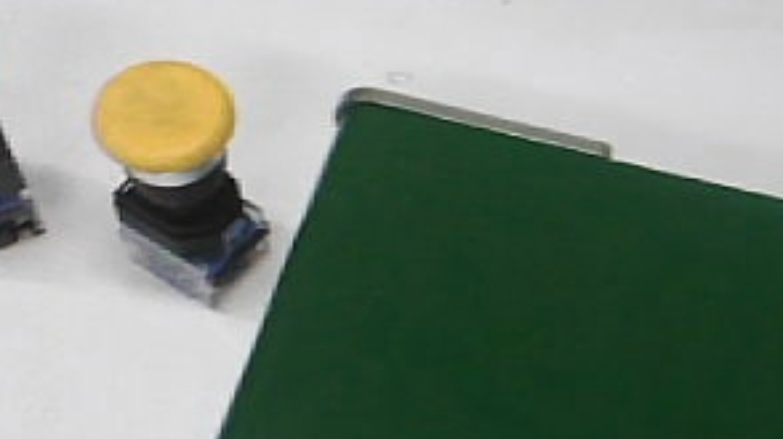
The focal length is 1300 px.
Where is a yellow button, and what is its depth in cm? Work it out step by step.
Pixel: (163, 118)
Edge pixels: (94, 118), (233, 118)
Span in the image = 233 - 94 = 139 px
Actual span ≈ 3.7 cm
Depth = focal length × actual span / span in the image = 1300 × 3.7 / 139 = 34.6 cm
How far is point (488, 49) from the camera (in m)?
0.480
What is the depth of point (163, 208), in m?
0.381
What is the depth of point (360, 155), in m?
0.366
